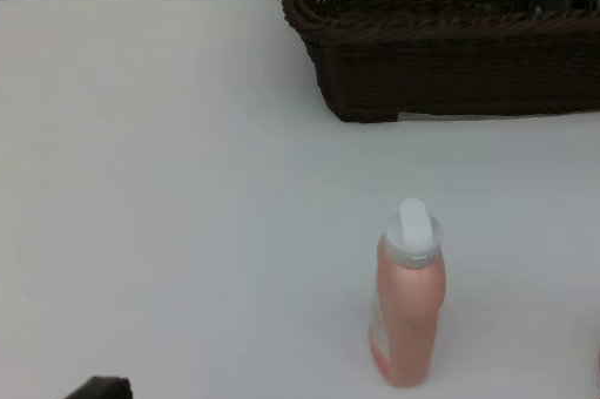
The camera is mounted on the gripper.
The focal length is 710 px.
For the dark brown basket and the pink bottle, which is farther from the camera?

The dark brown basket

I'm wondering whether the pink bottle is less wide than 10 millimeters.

Nope

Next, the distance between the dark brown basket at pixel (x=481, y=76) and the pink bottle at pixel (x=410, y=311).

219 millimeters

